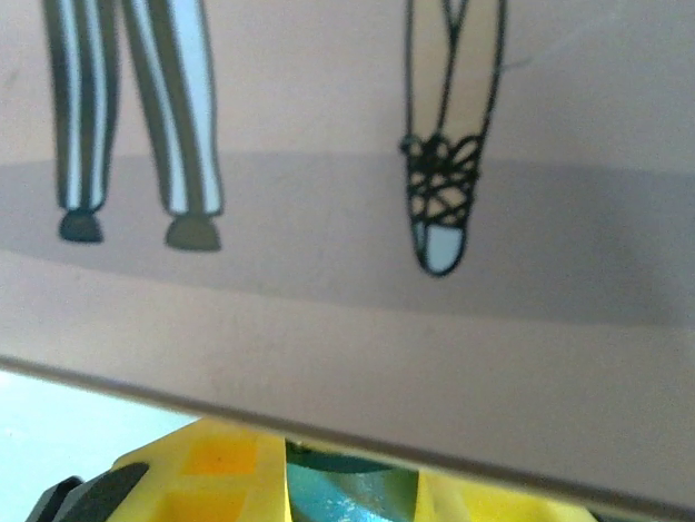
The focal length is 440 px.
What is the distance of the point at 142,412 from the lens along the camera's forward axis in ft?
0.61

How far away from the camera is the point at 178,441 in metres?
0.07

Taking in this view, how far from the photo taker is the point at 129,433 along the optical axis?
0.630 feet

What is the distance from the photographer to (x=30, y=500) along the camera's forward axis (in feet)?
0.76

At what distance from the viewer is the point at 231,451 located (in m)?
0.07

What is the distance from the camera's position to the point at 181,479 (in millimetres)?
68

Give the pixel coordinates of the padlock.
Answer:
(347, 495)

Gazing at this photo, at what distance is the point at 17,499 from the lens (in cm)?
23.5
